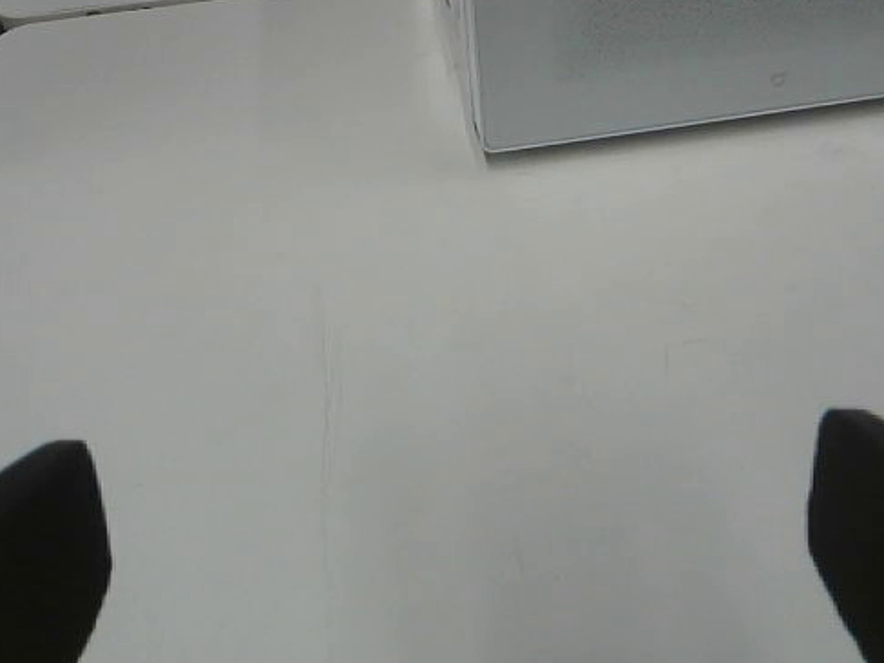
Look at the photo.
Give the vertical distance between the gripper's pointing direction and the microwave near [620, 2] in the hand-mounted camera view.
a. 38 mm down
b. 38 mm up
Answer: b. 38 mm up
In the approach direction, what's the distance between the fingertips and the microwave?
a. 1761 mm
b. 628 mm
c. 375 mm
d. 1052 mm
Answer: c. 375 mm
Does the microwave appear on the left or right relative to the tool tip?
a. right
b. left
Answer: a. right
